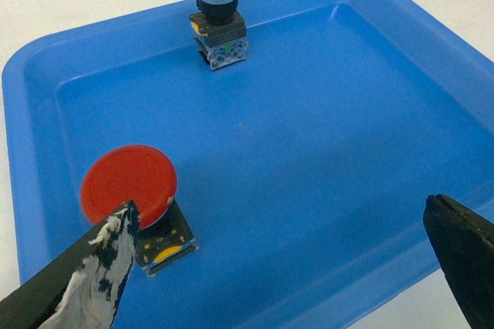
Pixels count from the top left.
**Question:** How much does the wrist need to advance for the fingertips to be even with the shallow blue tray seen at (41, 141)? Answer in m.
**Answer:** 0.104 m

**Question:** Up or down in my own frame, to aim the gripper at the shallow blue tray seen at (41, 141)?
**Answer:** down

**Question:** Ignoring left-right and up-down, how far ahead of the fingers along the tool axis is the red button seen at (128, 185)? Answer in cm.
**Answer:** 3.4 cm

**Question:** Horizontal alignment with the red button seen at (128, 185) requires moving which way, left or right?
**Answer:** left

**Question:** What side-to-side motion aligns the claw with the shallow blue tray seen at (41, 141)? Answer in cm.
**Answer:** left: 13.6 cm

